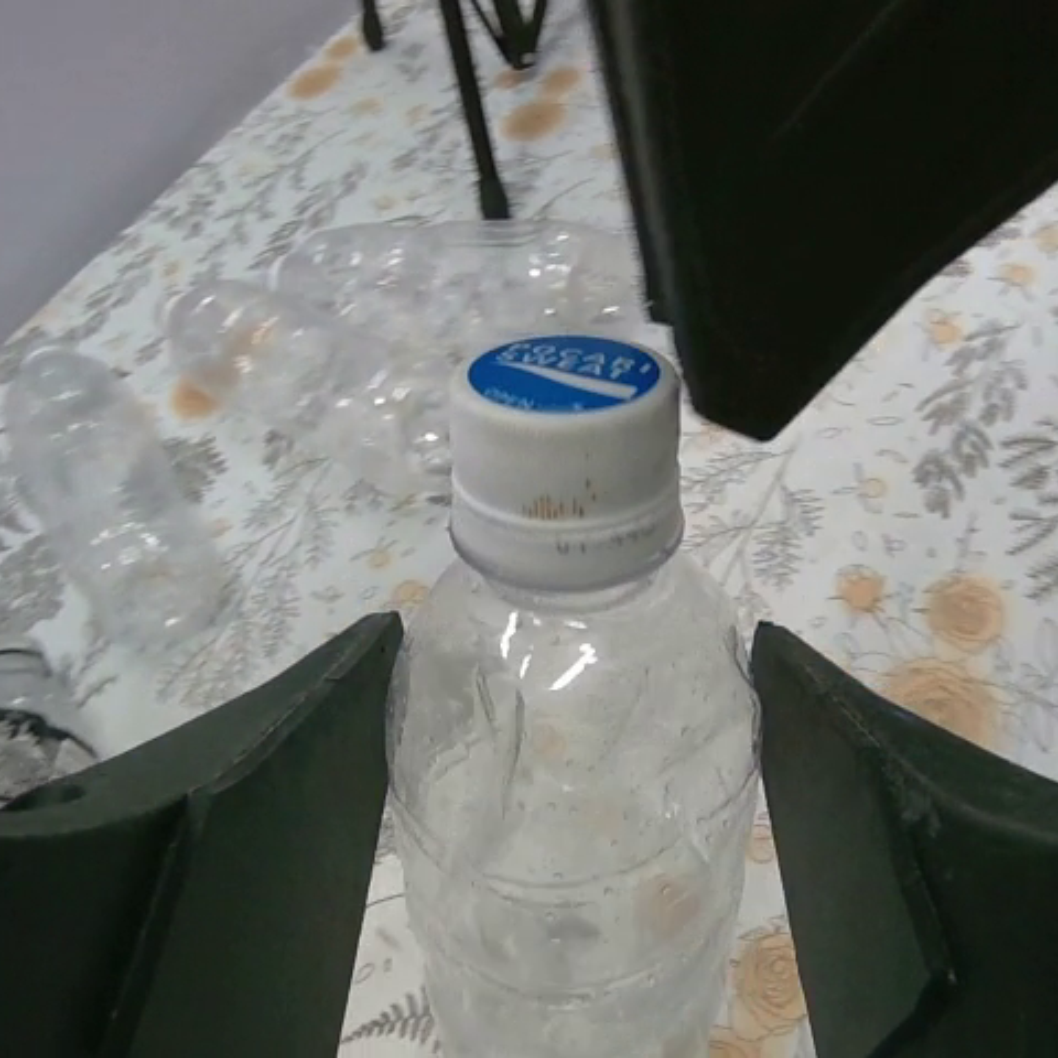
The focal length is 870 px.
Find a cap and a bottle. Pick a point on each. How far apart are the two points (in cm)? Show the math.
Cap: pixel (567, 505), depth ~ 10.1 cm
Bottle: pixel (571, 704), depth ~ 11.2 cm
Offset in the image plane ~ 2.5 cm
Depth offset = 11.2 - 10.1 = 1.1 cm
Distance = sqrt(offset in the image plane**2 + depth offset**2) = sqrt(2.5**2 + 1.1**2) = 2.7 cm
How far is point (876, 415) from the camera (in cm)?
37.6
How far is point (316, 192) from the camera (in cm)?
56.1
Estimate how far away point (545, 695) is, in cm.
11.2
